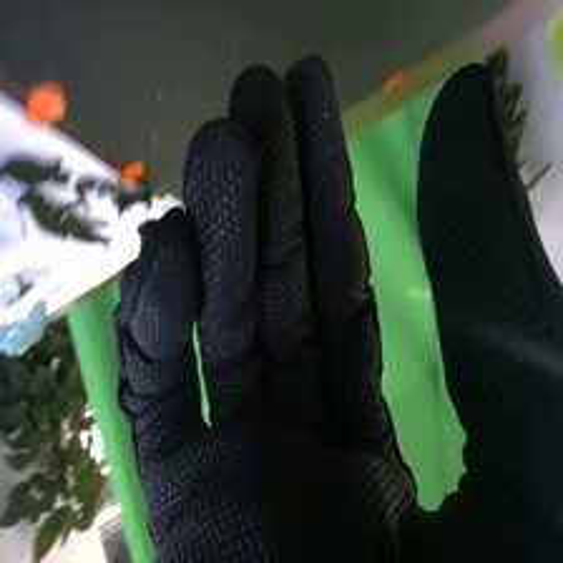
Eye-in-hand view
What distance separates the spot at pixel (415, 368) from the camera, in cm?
126.4 centimetres from the camera.
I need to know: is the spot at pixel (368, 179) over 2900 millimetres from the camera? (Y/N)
N
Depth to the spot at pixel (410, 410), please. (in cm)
It's roughly 127.5 centimetres from the lens.
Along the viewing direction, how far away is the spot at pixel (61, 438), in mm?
2559 millimetres or so.
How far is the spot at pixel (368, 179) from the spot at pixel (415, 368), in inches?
Just about 20.4 inches.
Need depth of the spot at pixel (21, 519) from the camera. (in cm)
About 241.7 centimetres from the camera.
